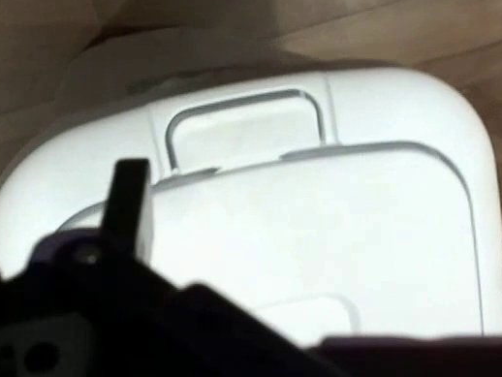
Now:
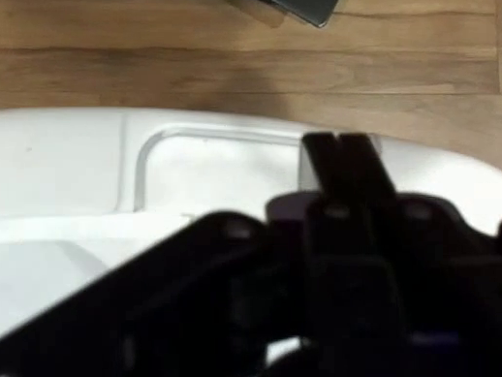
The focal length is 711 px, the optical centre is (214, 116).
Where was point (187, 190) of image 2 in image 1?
[205, 152]
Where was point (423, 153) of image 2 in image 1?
[361, 75]
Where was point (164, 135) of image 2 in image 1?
[179, 118]
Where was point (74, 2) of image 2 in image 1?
out of view
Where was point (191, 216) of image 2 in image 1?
[213, 165]
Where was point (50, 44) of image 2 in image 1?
out of view
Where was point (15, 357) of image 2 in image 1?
on the gripper
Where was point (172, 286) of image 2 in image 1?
on the gripper
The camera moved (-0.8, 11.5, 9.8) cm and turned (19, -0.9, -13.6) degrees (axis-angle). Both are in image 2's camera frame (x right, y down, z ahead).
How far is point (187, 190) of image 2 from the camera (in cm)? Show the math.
In image 1: (205, 152)
Lens distortion: small
Without the rotation = (205, 152) rotated by (-19, 0.9, 13.6) degrees = (178, 397)
Disparity in y = 397 - 190 = 207 px
Pixels from centre = 397 - 116 = 281 px
Depth = (focal length * move down - pixels from centre * move ahead) / disparity = (711 * 11.5 - 281 * 9.8) / 207 = (8176.5 - 2753.8) / 207 = 5422.7 / 207 = 26.2 cm
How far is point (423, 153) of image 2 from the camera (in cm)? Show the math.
In image 1: (361, 75)
Lens distortion: small
Without the rotation = (361, 75) rotated by (-19, 0.9, 13.6) degrees = (356, 354)
Disparity in y = 354 - 153 = 201 px
Pixels from centre = 354 - 116 = 238 px
Depth = (focal length * move down - pixels from centre * move ahead) / disparity = (711 * 11.5 - 238 * 9.8) / 201 = (8176.5 - 2332.4) / 201 = 5844.1 / 201 = 29.1 cm
